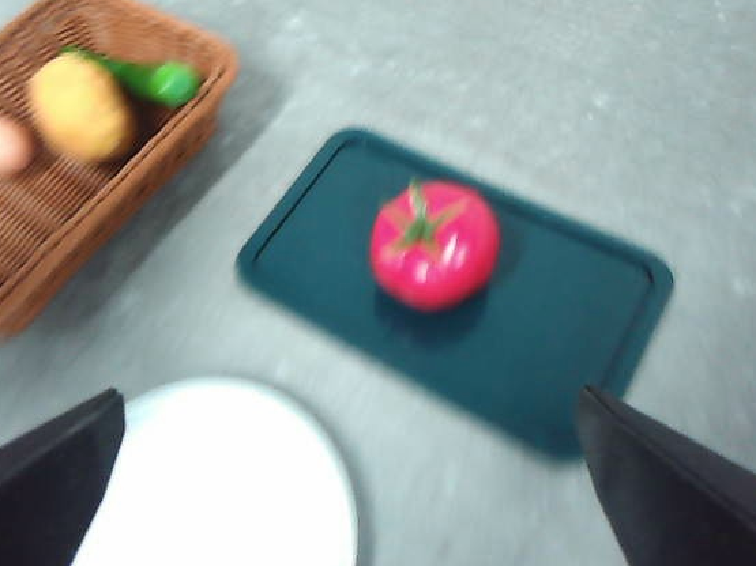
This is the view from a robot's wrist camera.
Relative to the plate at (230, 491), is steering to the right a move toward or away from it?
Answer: Away from
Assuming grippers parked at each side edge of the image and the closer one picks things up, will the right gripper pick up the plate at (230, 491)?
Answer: No
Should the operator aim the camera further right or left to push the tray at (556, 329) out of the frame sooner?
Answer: Left
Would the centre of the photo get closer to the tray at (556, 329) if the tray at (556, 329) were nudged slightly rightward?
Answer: No
